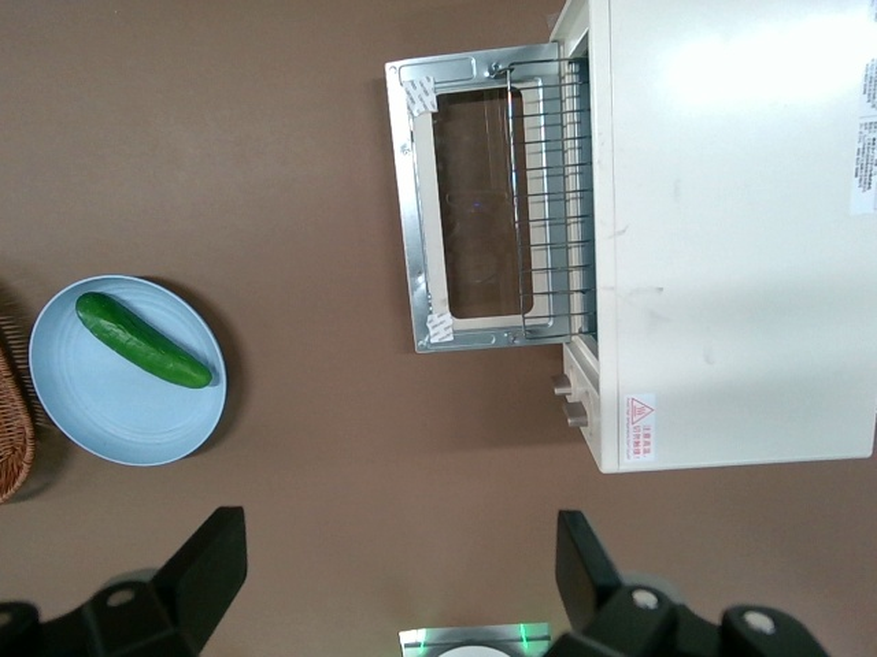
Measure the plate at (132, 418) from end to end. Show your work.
Actual size ~ 22.5 cm
Edge pixels: (54, 297), (200, 443)
Size in the image = sqrt((200 - 54)**2 + (443 - 297)**2) = 206 px
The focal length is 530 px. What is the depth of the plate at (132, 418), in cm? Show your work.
Distance from the camera = focal length * actual size / size in the image = 530 * 22.5 / 206 = 57.9 cm
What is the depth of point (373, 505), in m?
0.648
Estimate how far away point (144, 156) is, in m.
0.556
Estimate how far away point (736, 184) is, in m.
0.348
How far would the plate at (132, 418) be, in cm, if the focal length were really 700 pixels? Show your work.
Distance from the camera = focal length * actual size / size in the image = 700 * 22.5 / 206 = 76.5 cm
